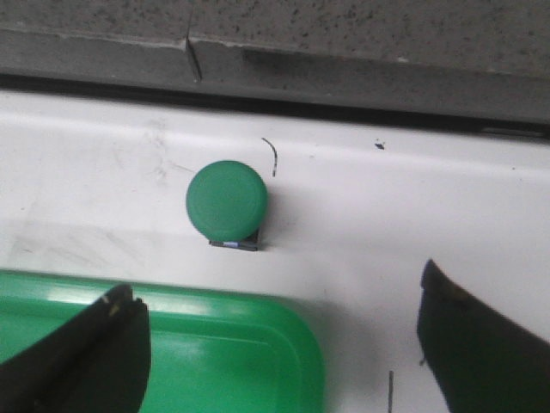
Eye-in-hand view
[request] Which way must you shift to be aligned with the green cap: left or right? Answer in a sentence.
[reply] In the photo, the green cap is found to the left of the gripper.
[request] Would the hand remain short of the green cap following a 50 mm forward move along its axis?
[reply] yes
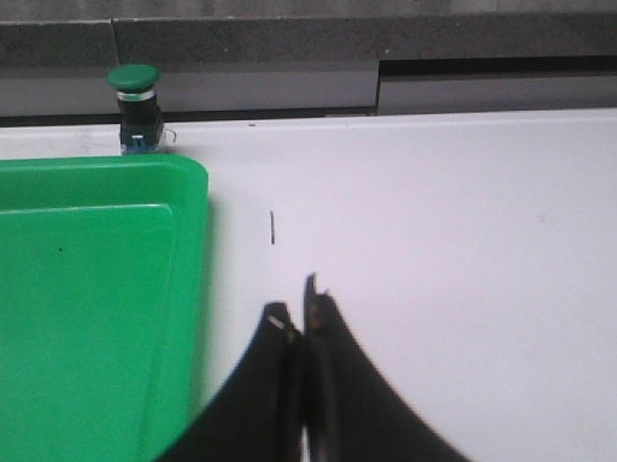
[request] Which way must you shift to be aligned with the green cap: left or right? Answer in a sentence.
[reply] In the photo, the green cap is found to the left of the gripper.
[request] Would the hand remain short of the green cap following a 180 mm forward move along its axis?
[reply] yes
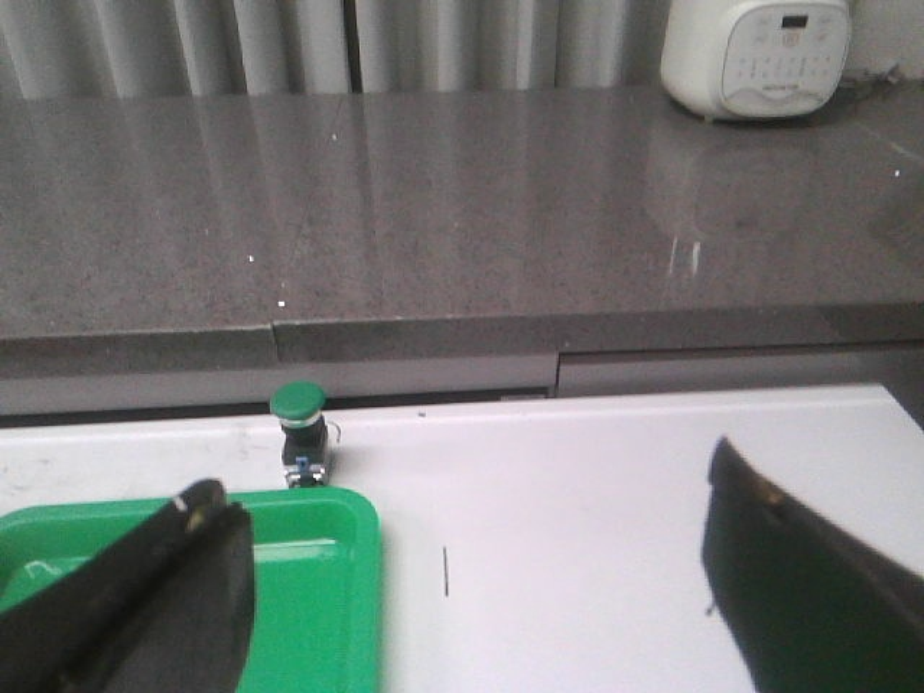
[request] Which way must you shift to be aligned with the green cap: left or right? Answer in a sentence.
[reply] In the photo, the green cap is found to the left of the gripper.
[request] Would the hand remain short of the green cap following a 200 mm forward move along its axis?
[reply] yes
